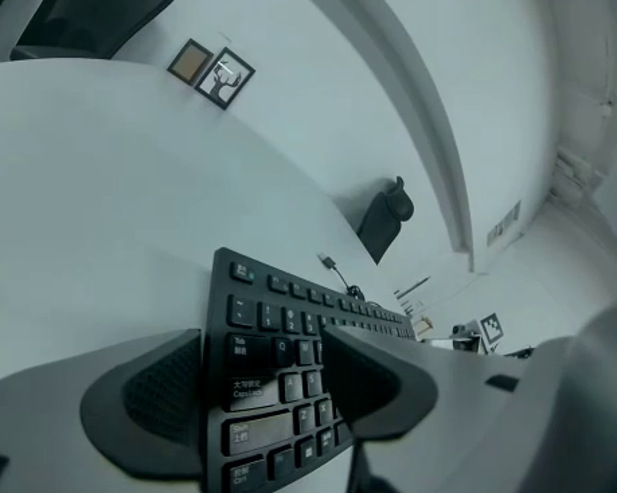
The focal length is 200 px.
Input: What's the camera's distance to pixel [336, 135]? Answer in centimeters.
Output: In camera coordinates, pixel [336, 135] has a depth of 85.4 cm.
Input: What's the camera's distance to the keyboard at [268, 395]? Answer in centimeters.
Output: In camera coordinates, the keyboard at [268, 395] has a depth of 9.6 cm.
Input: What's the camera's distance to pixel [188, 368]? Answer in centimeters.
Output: In camera coordinates, pixel [188, 368] has a depth of 7.5 cm.
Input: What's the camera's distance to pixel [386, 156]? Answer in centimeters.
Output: In camera coordinates, pixel [386, 156] has a depth of 99.5 cm.
